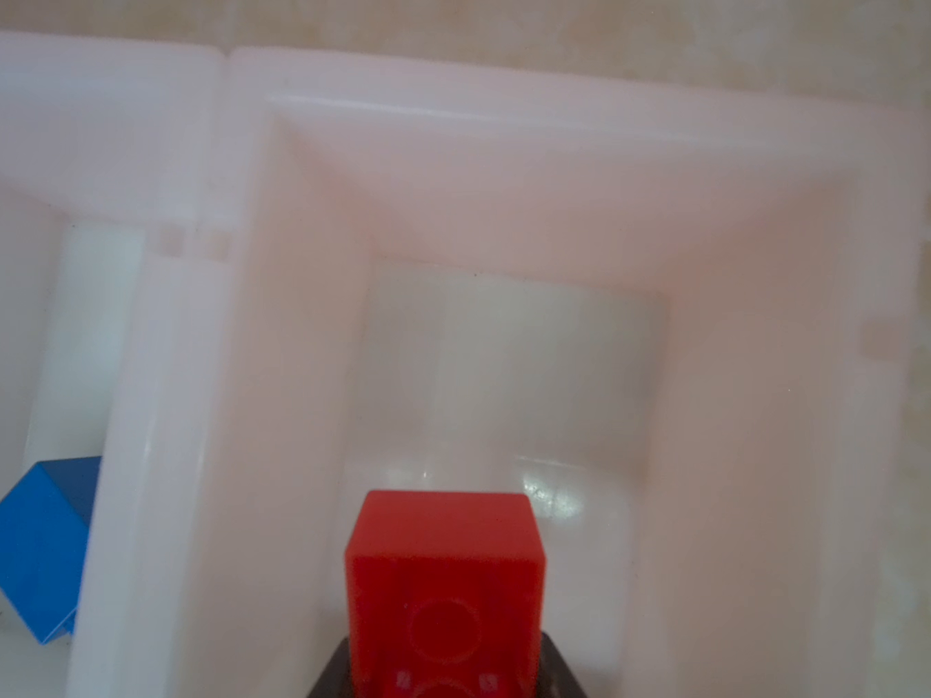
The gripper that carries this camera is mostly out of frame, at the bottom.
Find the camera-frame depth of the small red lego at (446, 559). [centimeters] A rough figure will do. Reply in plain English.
I'd estimate 7 centimeters.

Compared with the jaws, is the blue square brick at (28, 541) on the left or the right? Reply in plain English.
From what I can see, left.

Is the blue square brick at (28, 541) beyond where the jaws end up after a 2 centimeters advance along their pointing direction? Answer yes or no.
Yes

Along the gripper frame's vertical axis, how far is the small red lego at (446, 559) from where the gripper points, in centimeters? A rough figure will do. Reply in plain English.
The small red lego at (446, 559) is 4 centimeters up.

